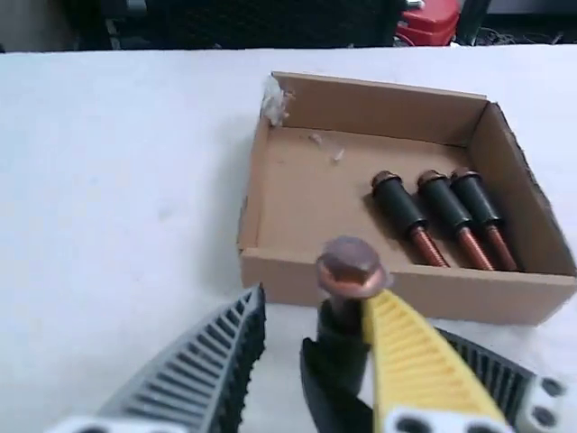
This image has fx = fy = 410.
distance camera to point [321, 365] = 12.9cm
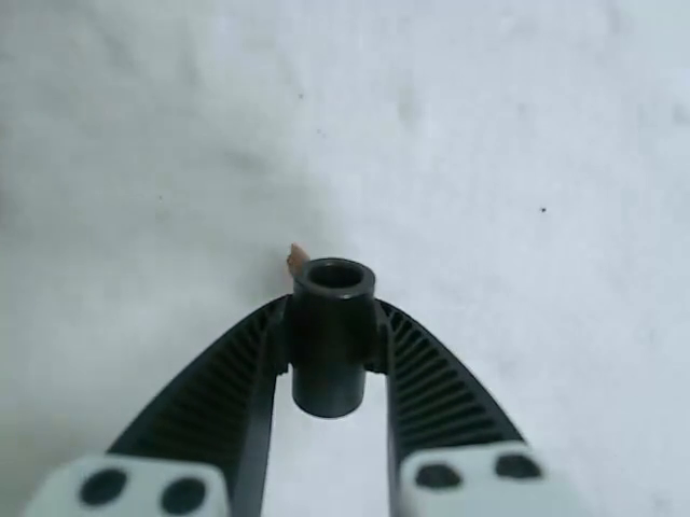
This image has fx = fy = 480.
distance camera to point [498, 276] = 14.7cm
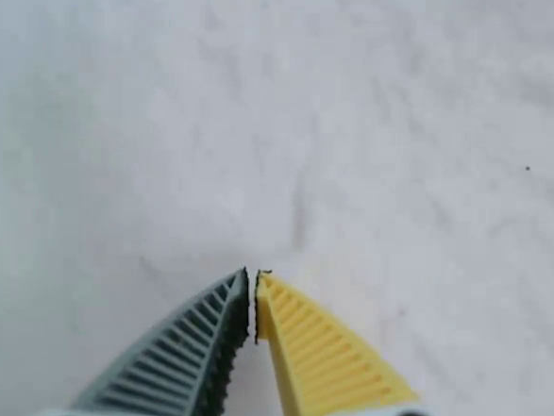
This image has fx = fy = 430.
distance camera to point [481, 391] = 13.6cm
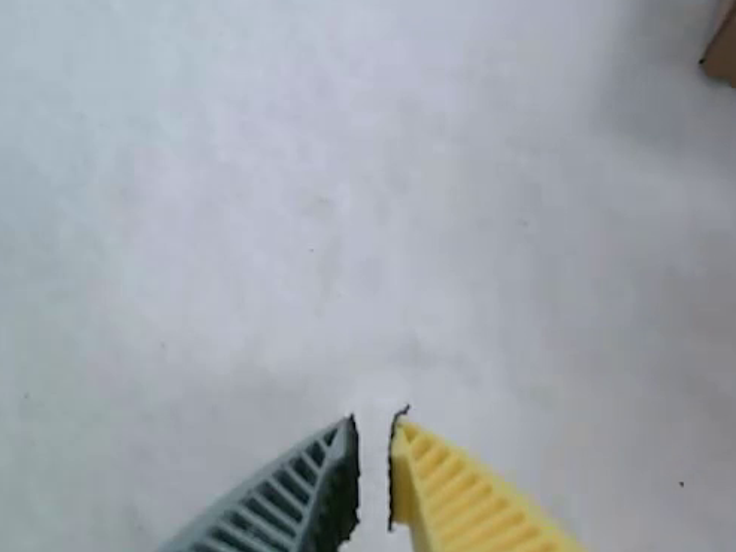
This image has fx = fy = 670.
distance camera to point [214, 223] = 17.9cm
